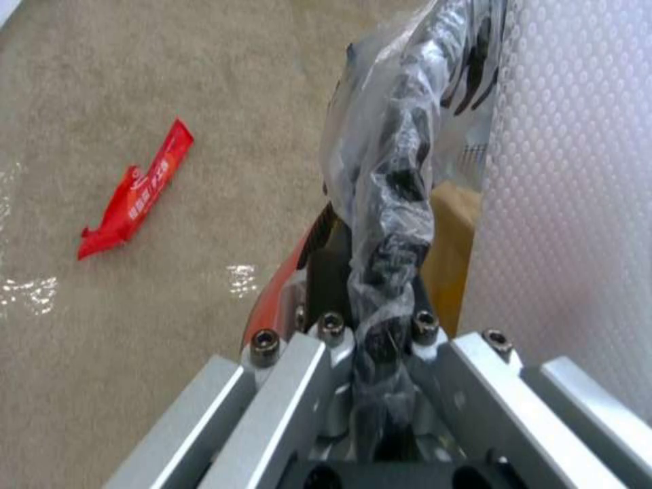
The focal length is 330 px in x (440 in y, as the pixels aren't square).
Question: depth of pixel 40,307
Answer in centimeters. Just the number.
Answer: 41.8

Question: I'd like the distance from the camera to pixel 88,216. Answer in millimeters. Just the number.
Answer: 480

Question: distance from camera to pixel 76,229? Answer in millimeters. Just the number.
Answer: 467

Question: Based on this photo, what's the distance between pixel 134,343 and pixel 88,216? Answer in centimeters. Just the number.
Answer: 16.0

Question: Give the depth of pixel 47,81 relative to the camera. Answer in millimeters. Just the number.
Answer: 524

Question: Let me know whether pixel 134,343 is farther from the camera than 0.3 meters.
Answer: yes

